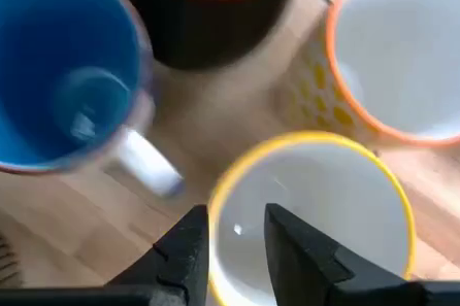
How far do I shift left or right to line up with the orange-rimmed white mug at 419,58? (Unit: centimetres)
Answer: Right: 9.1 centimetres
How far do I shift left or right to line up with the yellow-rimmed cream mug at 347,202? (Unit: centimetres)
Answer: Right: 5.1 centimetres
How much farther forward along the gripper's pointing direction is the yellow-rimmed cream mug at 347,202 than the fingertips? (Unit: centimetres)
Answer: 3.7 centimetres
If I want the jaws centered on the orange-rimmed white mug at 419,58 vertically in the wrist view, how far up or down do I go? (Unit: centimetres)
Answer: Up: 4.6 centimetres
